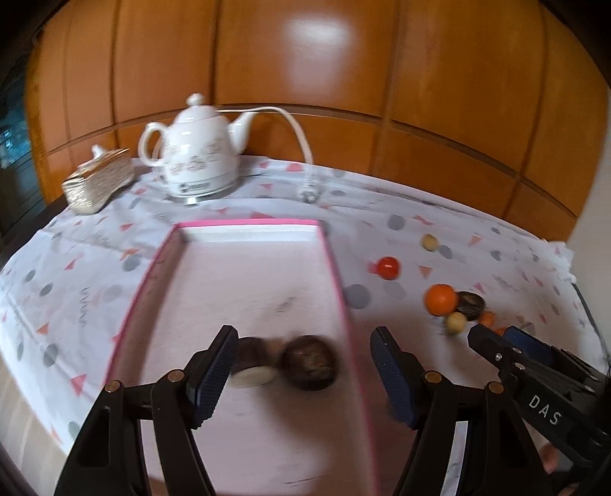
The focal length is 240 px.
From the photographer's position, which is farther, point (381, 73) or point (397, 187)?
point (397, 187)

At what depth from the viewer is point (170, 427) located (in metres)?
0.046

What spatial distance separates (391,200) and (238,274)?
1.083 ft

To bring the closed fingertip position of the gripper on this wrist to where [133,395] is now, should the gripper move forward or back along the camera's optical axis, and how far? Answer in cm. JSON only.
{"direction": "back", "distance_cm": 7.3}

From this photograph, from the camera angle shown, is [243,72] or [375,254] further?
[243,72]

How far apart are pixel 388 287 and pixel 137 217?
0.406 metres

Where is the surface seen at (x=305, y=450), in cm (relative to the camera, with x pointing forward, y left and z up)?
(12.4, -0.2, -12.6)

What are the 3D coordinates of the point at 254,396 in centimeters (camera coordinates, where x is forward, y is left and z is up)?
(15.2, 3.6, -9.8)

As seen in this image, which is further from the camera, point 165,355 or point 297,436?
point 165,355

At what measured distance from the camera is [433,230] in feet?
1.132

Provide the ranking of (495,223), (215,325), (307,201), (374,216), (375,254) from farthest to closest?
(495,223) > (307,201) > (374,216) > (375,254) > (215,325)

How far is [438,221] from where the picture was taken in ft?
1.274

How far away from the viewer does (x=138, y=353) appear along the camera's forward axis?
15.9 centimetres

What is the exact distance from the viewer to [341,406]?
0.496 ft

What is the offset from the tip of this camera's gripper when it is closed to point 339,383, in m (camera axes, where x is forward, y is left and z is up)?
(0.035, -0.029, -0.057)

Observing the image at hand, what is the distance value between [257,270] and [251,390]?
0.132m

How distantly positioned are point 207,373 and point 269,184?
0.407 m

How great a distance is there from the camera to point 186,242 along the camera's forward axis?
0.282 m

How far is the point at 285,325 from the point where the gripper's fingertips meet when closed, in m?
0.077

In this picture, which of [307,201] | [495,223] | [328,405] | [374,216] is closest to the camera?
[328,405]

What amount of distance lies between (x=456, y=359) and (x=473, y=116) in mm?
475

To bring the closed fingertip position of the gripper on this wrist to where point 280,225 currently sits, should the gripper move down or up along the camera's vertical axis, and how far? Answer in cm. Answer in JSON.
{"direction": "up", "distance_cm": 8.5}

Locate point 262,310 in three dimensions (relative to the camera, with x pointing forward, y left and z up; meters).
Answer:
(0.215, 0.038, -0.042)

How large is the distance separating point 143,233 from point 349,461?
375 millimetres

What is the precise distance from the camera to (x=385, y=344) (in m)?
0.096

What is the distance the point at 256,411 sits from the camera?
5.65 inches

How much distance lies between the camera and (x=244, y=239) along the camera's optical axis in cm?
29.2
